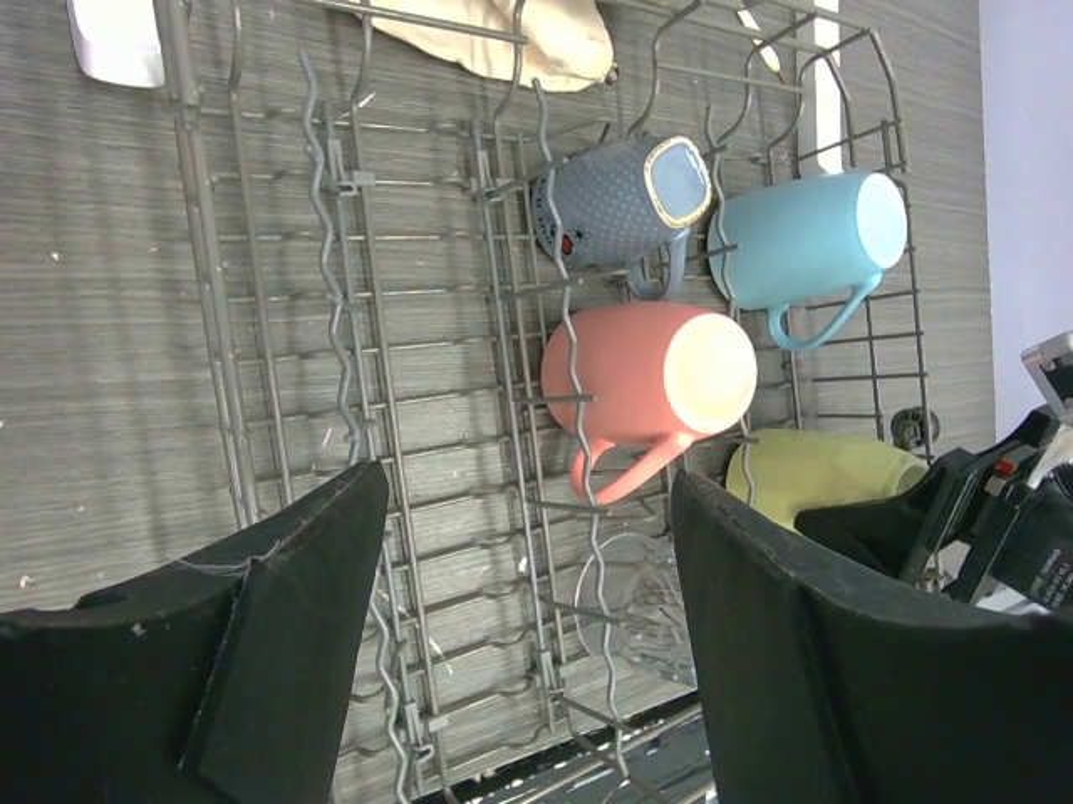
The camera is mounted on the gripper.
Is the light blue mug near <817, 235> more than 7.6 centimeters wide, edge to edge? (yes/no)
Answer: yes
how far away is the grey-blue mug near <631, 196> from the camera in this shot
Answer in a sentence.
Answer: The range from the camera to the grey-blue mug near <631, 196> is 32.7 centimeters.
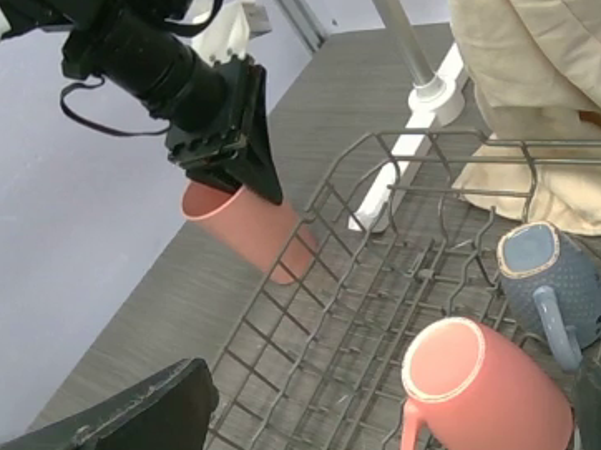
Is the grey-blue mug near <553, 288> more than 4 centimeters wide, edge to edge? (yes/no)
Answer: yes
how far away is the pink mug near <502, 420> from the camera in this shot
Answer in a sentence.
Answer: The range from the camera to the pink mug near <502, 420> is 37.9 centimeters.
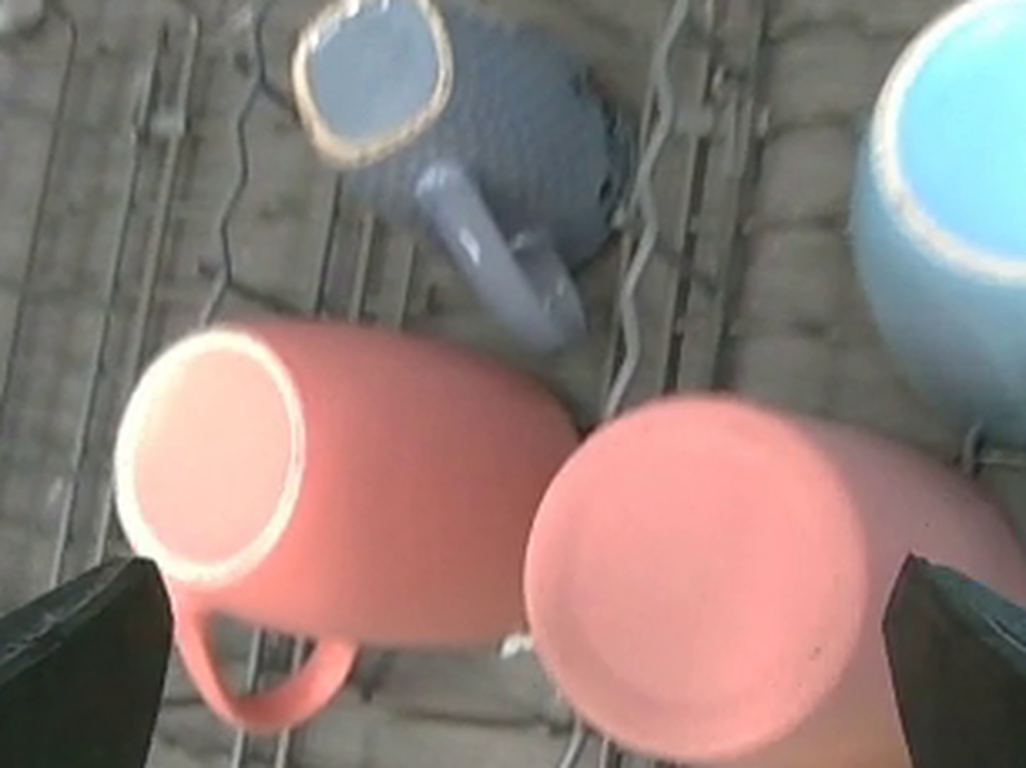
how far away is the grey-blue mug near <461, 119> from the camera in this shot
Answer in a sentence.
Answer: The range from the camera to the grey-blue mug near <461, 119> is 30.6 centimeters.
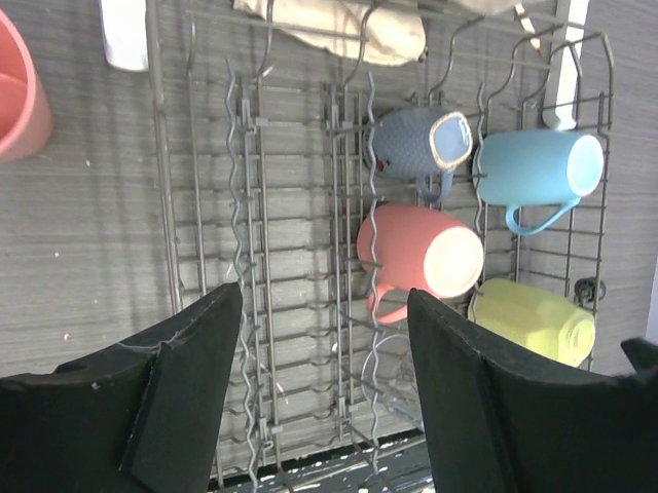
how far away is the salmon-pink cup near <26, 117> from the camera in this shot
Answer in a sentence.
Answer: The range from the camera to the salmon-pink cup near <26, 117> is 18.1 centimeters.
